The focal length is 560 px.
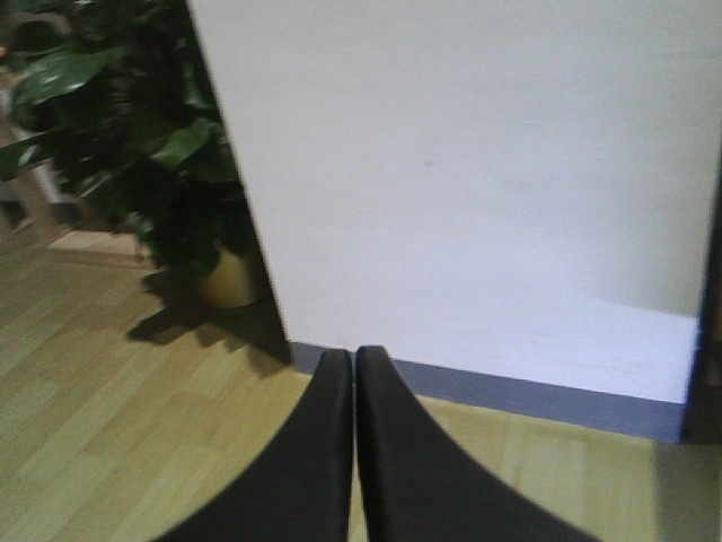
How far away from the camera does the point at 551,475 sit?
1.16 meters

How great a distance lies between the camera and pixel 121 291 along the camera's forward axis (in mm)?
2103

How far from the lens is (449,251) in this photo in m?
1.14

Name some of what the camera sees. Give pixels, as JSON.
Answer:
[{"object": "potted plant", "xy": [137, 148]}]

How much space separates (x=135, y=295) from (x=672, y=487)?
5.696ft

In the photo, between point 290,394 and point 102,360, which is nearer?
point 290,394

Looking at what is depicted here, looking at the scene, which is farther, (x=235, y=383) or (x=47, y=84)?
(x=235, y=383)

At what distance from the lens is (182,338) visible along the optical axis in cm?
179.2

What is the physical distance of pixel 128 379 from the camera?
1658mm

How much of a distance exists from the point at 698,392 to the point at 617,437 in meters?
0.20

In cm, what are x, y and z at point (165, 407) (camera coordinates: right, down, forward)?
(-49.2, 43.2, 152.5)

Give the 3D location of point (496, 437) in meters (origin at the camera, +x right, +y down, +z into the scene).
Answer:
(0.336, 0.427, 1.265)

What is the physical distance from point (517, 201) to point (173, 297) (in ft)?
4.54

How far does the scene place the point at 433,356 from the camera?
1.32 m

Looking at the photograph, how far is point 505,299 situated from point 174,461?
2.356ft

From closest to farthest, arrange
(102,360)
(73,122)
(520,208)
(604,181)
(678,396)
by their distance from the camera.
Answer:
1. (604,181)
2. (520,208)
3. (678,396)
4. (73,122)
5. (102,360)

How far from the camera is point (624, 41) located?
2.695 ft

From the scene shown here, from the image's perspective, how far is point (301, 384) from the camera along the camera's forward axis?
1.51m
